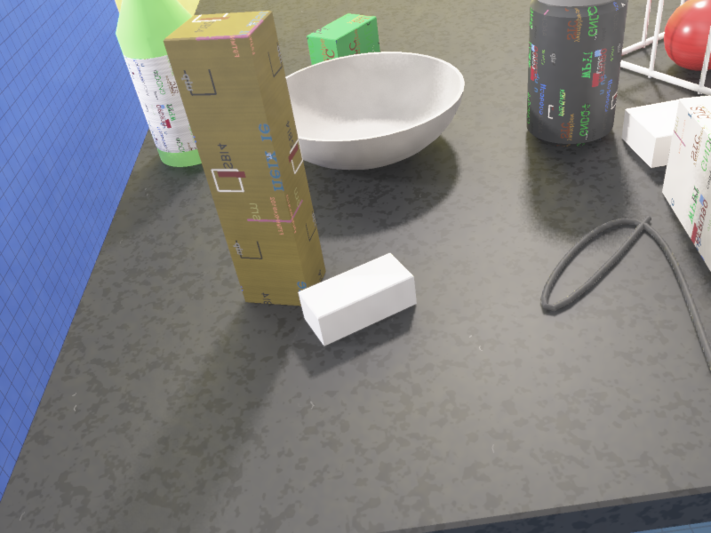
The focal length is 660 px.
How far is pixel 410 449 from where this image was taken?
1.099ft

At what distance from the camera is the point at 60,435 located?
374 mm

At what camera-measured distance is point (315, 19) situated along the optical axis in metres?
0.90

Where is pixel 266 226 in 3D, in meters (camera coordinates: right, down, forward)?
(-0.054, -0.024, 0.397)

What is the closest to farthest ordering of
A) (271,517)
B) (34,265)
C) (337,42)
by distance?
(271,517)
(337,42)
(34,265)

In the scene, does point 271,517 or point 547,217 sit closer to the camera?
point 271,517

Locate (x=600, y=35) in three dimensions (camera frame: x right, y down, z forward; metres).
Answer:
(0.181, -0.170, 0.485)

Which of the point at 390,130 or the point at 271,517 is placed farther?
the point at 390,130

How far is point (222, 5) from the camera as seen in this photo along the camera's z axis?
1.02 meters

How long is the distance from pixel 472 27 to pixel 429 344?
53.9cm

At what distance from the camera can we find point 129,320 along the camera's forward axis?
1.465 feet

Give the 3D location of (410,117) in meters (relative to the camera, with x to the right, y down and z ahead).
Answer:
(0.051, -0.139, 0.613)

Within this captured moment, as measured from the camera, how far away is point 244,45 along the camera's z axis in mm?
325

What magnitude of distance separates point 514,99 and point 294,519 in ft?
1.51

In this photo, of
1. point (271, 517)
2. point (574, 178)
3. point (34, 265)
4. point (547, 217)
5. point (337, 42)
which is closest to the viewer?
point (271, 517)

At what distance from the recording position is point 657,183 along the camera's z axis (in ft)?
1.61

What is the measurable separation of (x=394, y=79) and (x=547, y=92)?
16.4cm

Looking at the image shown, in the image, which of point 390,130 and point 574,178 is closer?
point 574,178

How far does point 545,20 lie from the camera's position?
49.2 centimetres

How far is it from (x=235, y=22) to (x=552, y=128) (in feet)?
0.98

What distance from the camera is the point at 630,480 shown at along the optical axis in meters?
0.31

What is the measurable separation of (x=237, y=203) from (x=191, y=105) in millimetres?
64

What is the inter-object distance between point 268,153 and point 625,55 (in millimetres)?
477
